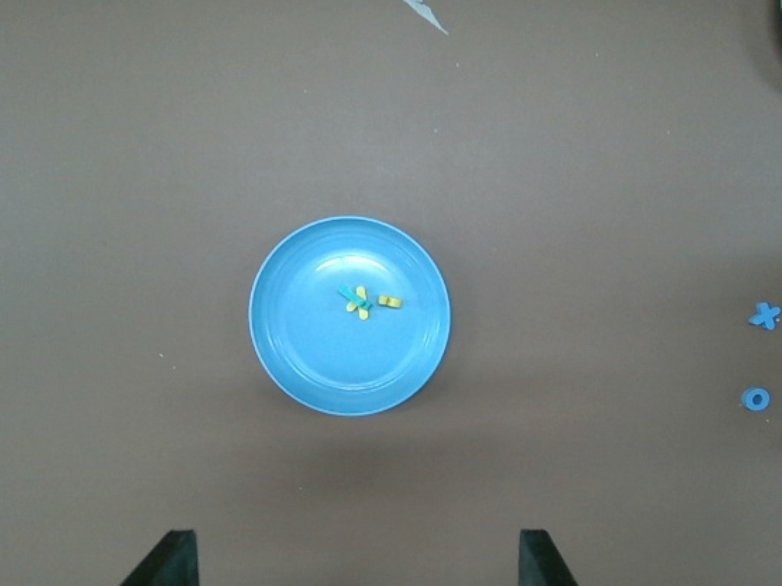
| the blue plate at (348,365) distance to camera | 56cm |
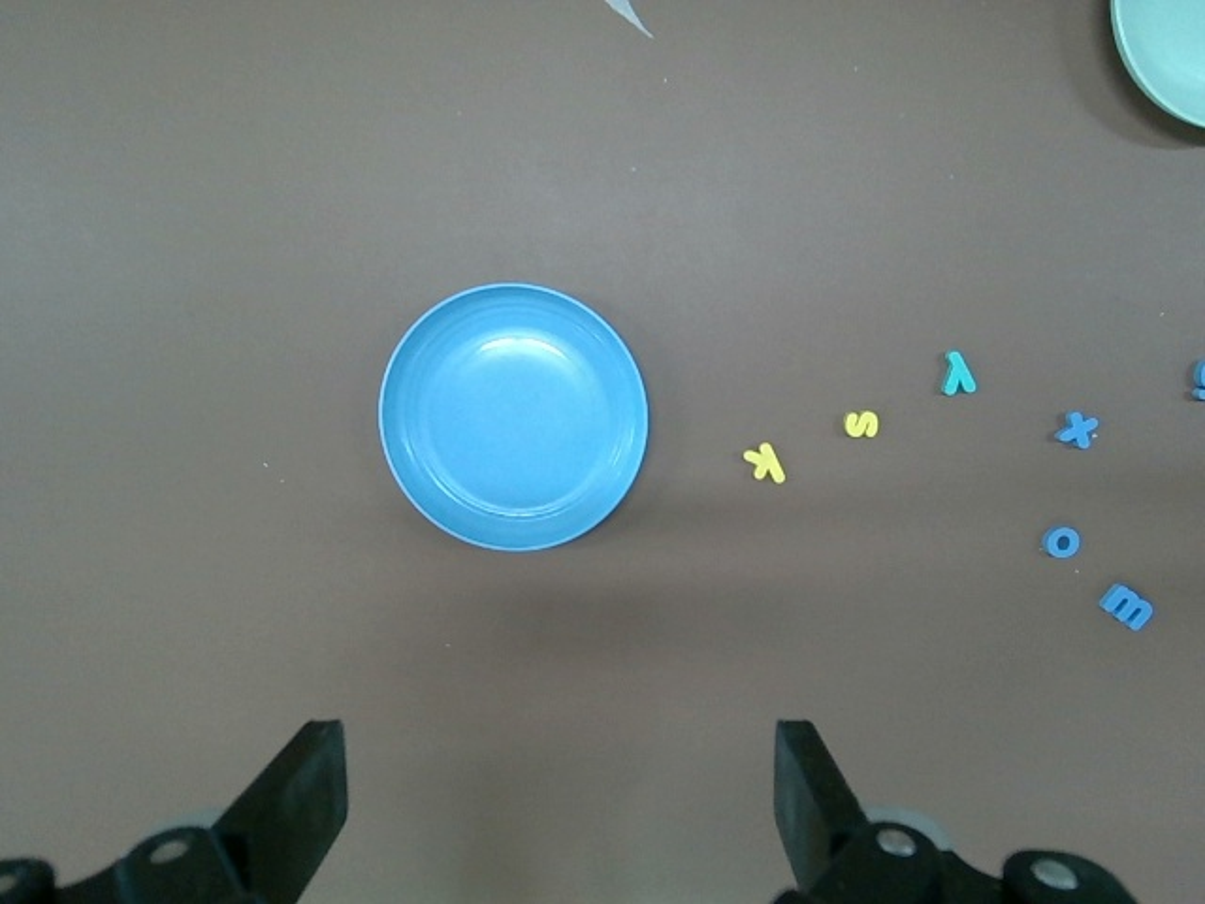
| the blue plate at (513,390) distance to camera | 55cm |
